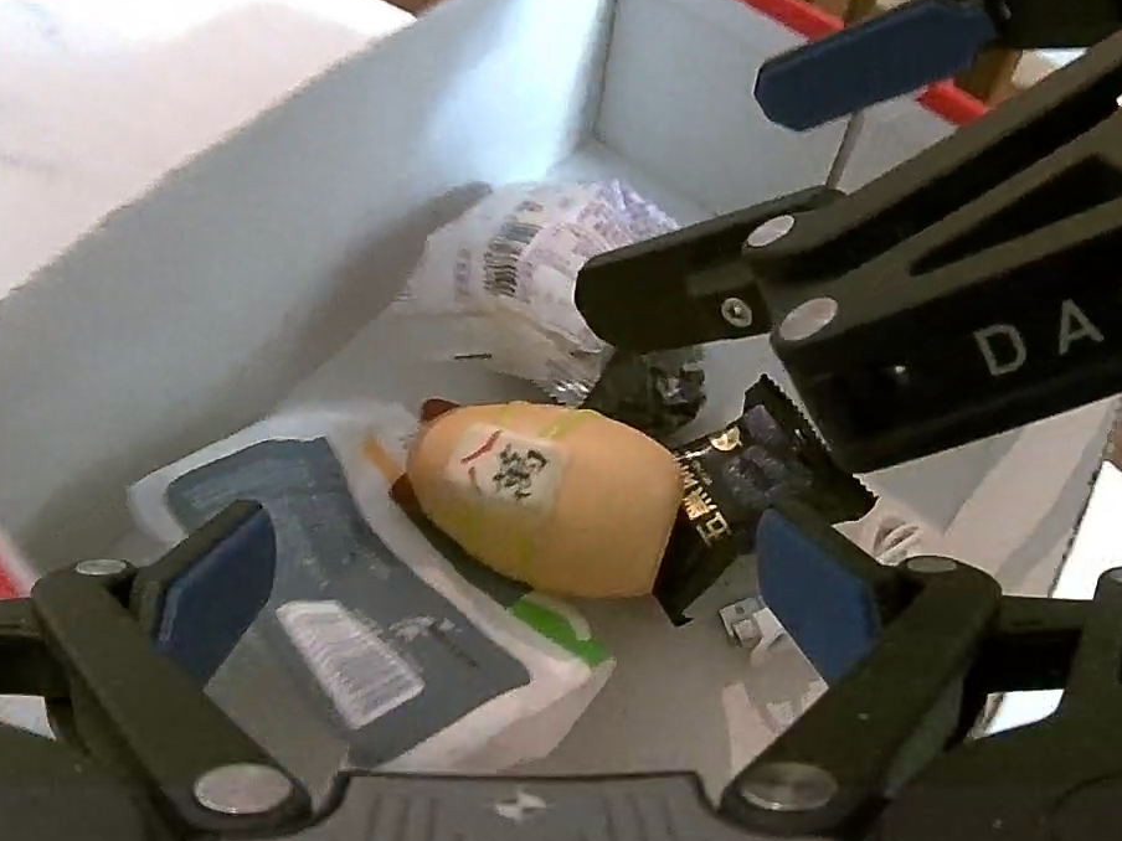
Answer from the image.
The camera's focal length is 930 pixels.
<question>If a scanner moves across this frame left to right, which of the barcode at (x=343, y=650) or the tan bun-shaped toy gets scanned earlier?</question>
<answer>the barcode</answer>
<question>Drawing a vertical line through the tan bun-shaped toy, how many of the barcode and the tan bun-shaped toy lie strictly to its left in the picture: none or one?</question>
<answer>one</answer>
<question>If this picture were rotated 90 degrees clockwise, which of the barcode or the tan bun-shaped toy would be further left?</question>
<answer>the barcode</answer>
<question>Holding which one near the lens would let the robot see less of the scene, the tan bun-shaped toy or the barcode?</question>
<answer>the tan bun-shaped toy</answer>
